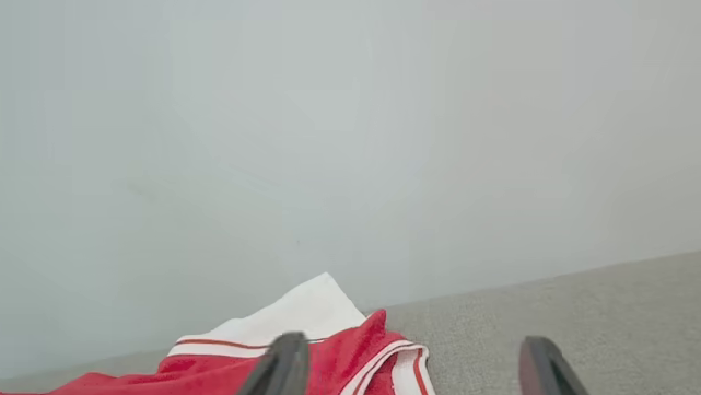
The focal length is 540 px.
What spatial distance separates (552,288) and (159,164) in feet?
1.57

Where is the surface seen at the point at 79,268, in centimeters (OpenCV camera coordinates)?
(-34.2, 9.3, 71.9)

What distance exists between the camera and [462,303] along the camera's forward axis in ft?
1.39

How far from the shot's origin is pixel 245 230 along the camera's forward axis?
69.6cm

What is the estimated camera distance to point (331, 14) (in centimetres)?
62.1

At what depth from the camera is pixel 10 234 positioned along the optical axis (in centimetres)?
70.9

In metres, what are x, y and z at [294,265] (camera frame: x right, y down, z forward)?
(-0.072, 0.090, 0.708)

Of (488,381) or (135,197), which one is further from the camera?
(135,197)

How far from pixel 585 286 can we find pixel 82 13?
58.2cm

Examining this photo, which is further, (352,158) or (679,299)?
(352,158)

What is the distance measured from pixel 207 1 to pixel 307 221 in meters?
0.26

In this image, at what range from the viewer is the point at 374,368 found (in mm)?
320

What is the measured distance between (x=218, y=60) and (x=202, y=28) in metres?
0.04

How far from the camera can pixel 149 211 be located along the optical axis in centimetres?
69.3

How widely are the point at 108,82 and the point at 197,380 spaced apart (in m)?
0.42

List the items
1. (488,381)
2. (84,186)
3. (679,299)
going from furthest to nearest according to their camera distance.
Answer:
(84,186) → (679,299) → (488,381)

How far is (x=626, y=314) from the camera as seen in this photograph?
1.135ft

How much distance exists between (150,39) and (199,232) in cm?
22.3

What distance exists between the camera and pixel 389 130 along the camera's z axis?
2.142 feet

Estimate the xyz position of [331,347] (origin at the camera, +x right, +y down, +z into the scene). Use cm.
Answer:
(-1.3, 10.0, 35.3)

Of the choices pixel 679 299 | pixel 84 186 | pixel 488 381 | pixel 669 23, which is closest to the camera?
pixel 488 381

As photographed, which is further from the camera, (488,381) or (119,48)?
(119,48)

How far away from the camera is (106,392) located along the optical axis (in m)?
0.35
